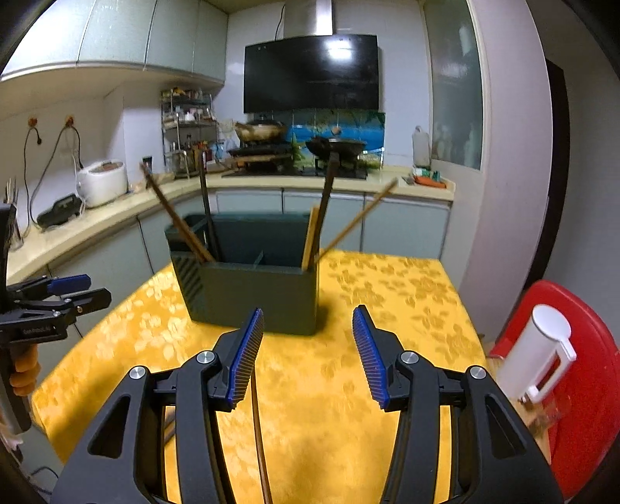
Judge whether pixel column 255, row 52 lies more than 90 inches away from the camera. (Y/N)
N.
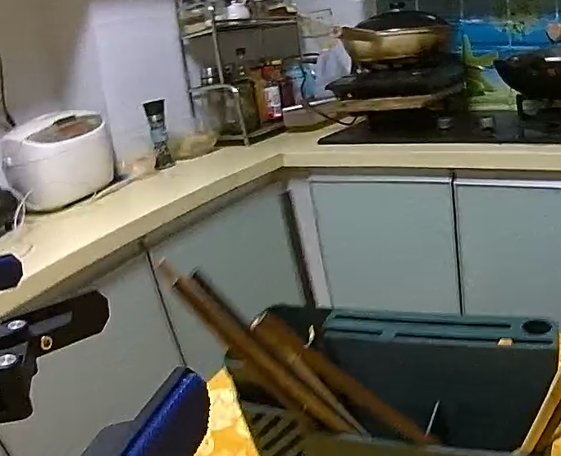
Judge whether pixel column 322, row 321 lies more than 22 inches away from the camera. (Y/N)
N.
